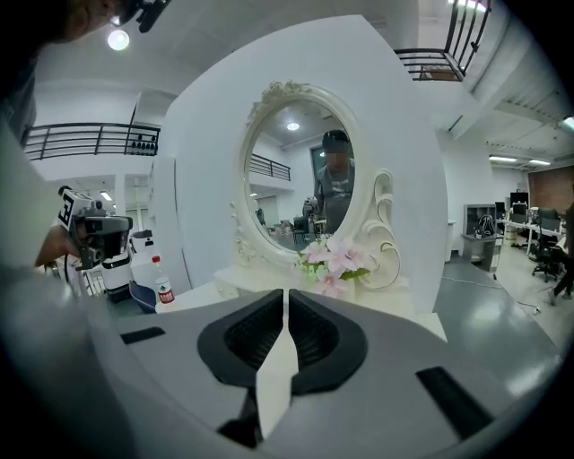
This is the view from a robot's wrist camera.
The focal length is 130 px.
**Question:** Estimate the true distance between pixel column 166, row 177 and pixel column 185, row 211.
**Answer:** 56.0 cm.

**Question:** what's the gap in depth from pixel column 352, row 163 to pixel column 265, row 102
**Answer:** 7.3 cm.

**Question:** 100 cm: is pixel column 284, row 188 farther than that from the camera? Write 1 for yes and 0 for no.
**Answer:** 0

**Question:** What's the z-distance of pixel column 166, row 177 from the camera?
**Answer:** 118.1 cm.

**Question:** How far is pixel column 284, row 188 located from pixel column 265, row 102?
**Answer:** 35.6 cm.

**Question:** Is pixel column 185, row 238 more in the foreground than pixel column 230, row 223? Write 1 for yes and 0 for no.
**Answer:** 0

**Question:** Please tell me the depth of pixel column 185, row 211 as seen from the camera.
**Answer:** 113.3 cm.

